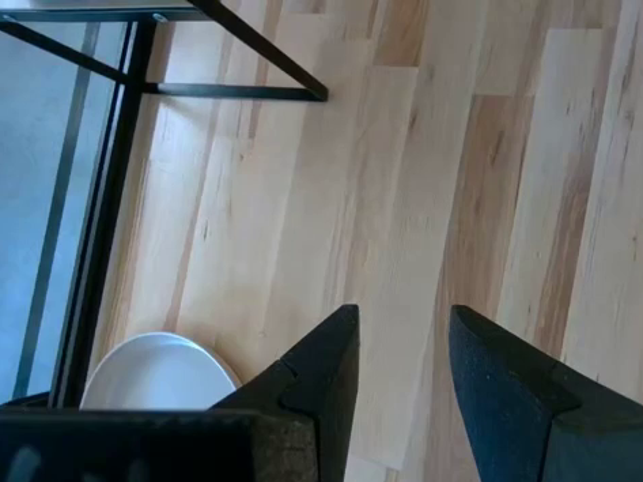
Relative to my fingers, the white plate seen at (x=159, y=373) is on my left.
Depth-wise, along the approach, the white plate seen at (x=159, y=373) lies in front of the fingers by 23 centimeters.
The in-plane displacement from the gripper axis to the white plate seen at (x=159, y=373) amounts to 20 centimeters to the left and 18 centimeters down.
